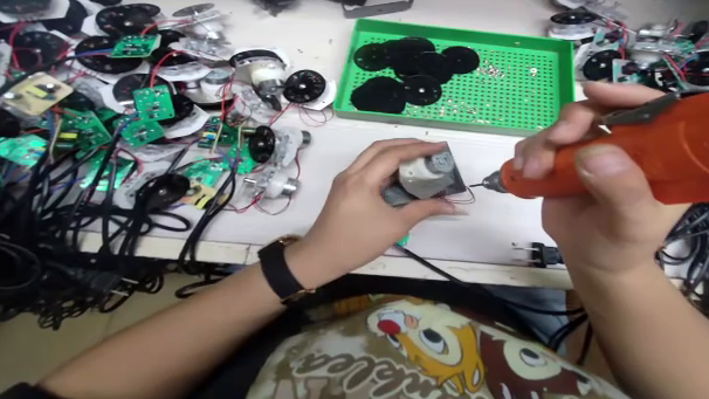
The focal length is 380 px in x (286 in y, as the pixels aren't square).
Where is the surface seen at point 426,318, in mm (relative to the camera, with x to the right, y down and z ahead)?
(51, 101, 290)

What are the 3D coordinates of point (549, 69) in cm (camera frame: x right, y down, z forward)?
(22.2, -18.9, 37.5)

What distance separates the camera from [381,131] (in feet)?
1.26

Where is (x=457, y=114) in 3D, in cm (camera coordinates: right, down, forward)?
(10.9, -11.5, 37.6)

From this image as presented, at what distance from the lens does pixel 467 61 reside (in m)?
0.37

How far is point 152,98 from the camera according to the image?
0.34 metres

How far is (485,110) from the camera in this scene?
0.38 m

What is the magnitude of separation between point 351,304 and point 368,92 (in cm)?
25.7

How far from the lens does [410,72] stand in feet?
1.22

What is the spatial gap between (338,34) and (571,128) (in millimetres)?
339

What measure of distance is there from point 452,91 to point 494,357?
0.967ft

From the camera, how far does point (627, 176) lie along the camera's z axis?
134 millimetres

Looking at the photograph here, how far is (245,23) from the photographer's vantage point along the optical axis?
41.4 cm

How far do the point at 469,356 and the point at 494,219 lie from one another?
16.1 cm

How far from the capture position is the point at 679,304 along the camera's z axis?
9.38 inches

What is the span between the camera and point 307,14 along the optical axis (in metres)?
0.40
